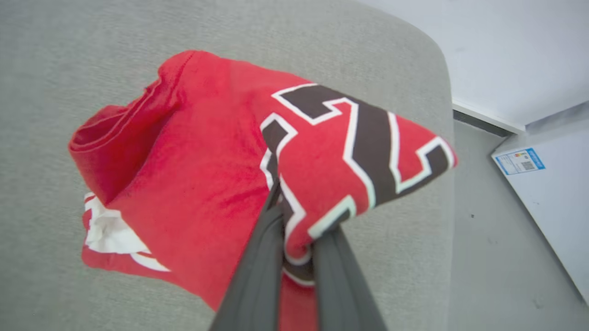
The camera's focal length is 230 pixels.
**Question:** Compute the depth difference, the spot at pixel (x=534, y=221) minus the spot at pixel (x=93, y=107). A rough figure will do.
**Answer:** 519 millimetres

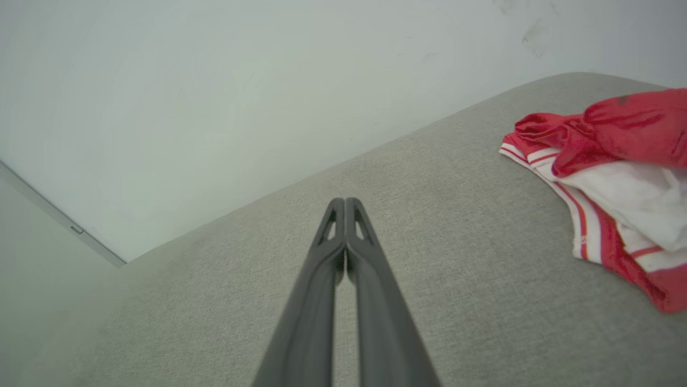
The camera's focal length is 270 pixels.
**Question:** Compute the depth difference, the spot at pixel (x=116, y=323) minus the spot at pixel (x=536, y=302). A rough figure will do.
**Answer:** 216 millimetres

